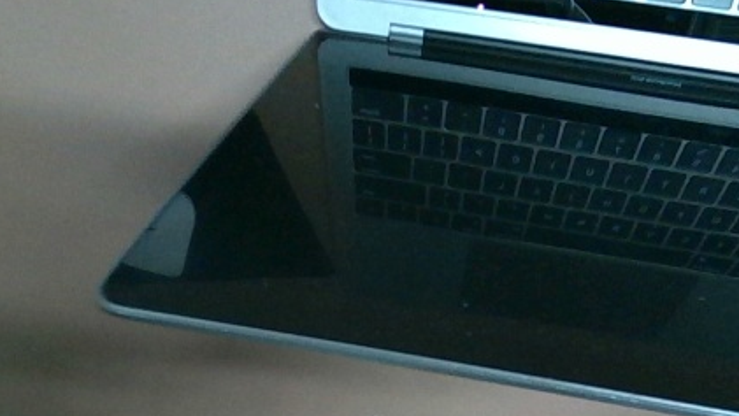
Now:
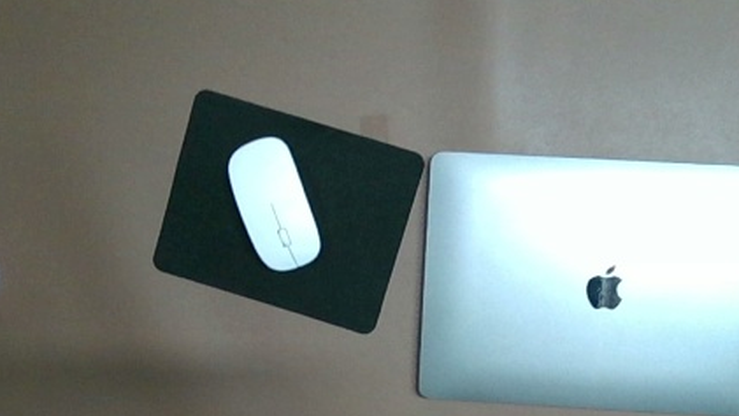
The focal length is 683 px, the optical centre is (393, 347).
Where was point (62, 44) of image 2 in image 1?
out of view
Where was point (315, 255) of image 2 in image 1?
out of view
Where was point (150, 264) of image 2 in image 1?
out of view
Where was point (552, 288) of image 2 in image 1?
out of view
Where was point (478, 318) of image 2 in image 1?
out of view
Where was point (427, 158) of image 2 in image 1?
out of view
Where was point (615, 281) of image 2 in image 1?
out of view
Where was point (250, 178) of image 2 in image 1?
out of view
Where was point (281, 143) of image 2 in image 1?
out of view
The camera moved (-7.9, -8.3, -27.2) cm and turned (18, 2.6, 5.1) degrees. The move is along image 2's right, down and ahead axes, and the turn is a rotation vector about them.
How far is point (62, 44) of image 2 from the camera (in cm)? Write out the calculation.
Same point in image 1: out of view, so can't triangulate
Depth ≈ 58.8 cm
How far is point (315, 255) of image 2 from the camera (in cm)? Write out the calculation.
Same point in image 1: out of view, so can't triangulate
Depth ≈ 58.6 cm
